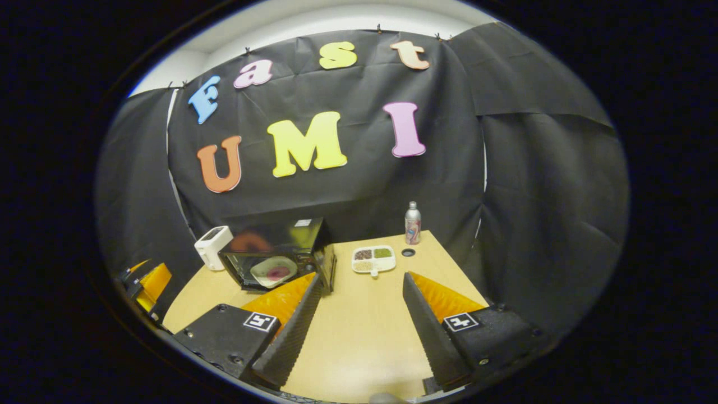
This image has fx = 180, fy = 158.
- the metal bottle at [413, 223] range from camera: 70.0 cm
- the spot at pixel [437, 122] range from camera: 78.6 cm
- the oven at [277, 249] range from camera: 45.0 cm
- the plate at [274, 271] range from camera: 52.9 cm
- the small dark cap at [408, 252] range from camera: 66.9 cm
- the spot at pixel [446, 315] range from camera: 7.5 cm
